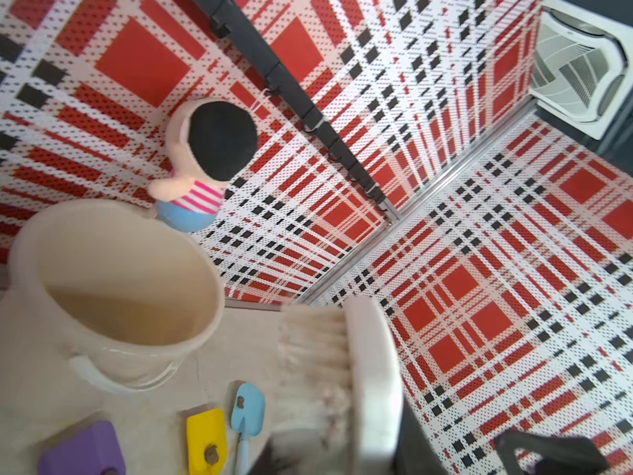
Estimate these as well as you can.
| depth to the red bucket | red bucket not visible |
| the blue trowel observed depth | 54.9cm |
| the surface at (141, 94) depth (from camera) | 35.6cm |
